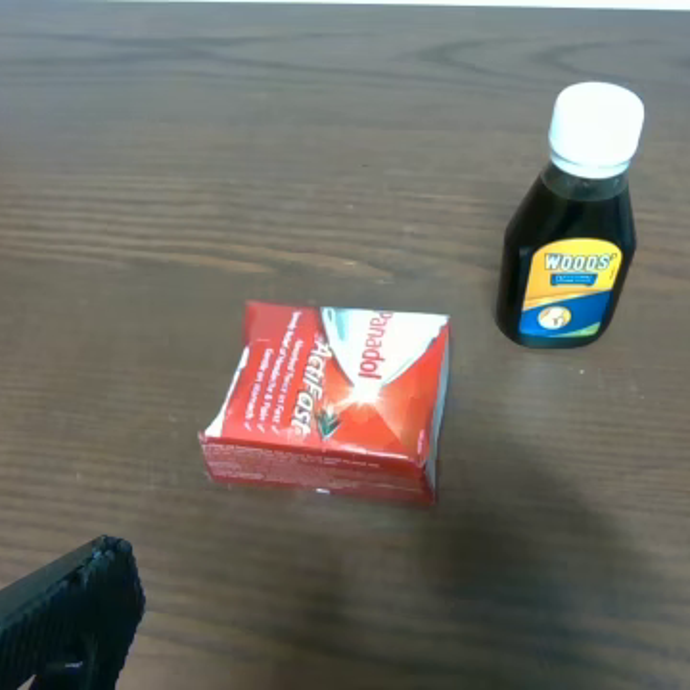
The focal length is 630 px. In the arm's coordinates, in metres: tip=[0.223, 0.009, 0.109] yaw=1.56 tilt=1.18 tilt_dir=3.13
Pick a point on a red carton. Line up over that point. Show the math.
Red carton: pixel (326, 424)
Spot straight below the gripper: below the image
Error right in the image ≈ -0.032 m
Error up in the image ≈ 0.087 m
Image right, in the arm's axes = (cos(yaw), sin(yaw)) = (cos(1.56), sin(1.56)) = (0.011, 1.000)
Image up, in the arm's axes = (-sin(yaw), cos(yaw)) = (-1.000, 0.011)
Move = error right × image right + error up × image up = -0.032 × (0.011, 1.000) + 0.087 × (-1.000, 0.011) = (-0.087, -0.031) m
Goal = tip + move = (0.223, 0.009) + (-0.087, -0.031) = (0.136, -0.022) m
Distance to move = √((-0.087)² + (-0.031)²) = 0.092 m
Lined up before moving (within 0.02 m)? 0.092 ≥ 0.02, so no
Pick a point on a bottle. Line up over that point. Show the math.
Bottle: pixel (570, 238)
Spot straight below the gripper: below the image
Error right in the image ≈ 0.056 m
Error up in the image ≈ 0.149 m
Image right, in the arm's axes = (cos(yaw), sin(yaw)) = (cos(1.56), sin(1.56)) = (0.011, 1.000)
Image up, in the arm's axes = (-sin(yaw), cos(yaw)) = (-1.000, 0.011)
Move = error right × image right + error up × image up = 0.056 × (0.011, 1.000) + 0.149 × (-1.000, 0.011) = (-0.148, 0.058) m
Goal = tip + move = (0.223, 0.009) + (-0.148, 0.058) = (0.075, 0.067) m
Distance to move = √((-0.148)² + 0.058²) = 0.159 m
Lined up before moving (within 0.02 m)? 0.159 ≥ 0.02, so no
